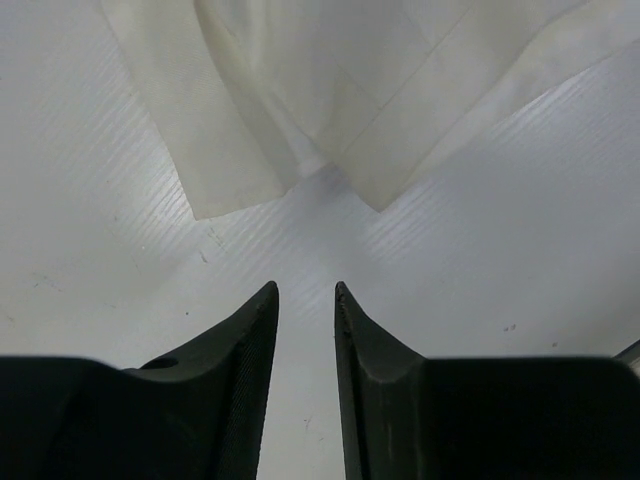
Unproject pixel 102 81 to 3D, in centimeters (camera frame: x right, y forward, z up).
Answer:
(-10.9, 19.5, 8.1)

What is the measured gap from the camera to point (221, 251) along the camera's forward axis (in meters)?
0.23

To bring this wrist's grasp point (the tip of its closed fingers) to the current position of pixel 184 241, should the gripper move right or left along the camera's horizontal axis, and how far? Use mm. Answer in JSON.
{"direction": "left", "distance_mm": 74}

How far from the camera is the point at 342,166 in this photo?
0.720ft

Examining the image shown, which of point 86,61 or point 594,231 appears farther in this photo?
point 594,231

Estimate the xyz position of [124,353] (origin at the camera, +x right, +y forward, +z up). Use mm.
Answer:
(-130, 259, -73)

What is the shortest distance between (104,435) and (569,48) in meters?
0.25

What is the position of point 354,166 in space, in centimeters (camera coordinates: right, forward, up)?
(1.9, 22.0, 4.3)

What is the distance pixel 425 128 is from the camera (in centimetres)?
21.3

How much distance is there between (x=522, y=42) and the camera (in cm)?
19.8

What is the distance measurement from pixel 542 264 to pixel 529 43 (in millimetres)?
133

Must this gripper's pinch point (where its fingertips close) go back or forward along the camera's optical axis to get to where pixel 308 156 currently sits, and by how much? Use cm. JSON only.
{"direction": "forward", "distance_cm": 6.6}

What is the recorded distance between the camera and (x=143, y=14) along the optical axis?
0.18 m

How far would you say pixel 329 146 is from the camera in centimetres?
21.4

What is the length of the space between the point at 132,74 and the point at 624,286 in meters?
0.33

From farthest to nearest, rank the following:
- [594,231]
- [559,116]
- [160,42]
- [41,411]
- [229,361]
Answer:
[594,231] > [559,116] > [160,42] > [229,361] > [41,411]

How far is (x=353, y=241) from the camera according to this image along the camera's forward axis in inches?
9.36

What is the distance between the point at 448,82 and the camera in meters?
0.20

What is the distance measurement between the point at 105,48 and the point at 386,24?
0.452 feet

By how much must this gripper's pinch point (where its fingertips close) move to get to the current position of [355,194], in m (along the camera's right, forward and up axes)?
(0.026, 0.077, 0.045)

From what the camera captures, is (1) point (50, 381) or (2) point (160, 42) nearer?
(1) point (50, 381)

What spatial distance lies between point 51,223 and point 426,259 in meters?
0.22

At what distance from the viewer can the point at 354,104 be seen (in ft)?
0.68

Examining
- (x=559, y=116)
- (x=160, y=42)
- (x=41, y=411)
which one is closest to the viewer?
(x=41, y=411)

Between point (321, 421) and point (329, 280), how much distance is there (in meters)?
0.12

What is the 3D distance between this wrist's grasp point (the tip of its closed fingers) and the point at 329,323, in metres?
0.12

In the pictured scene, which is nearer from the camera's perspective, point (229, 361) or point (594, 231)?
point (229, 361)
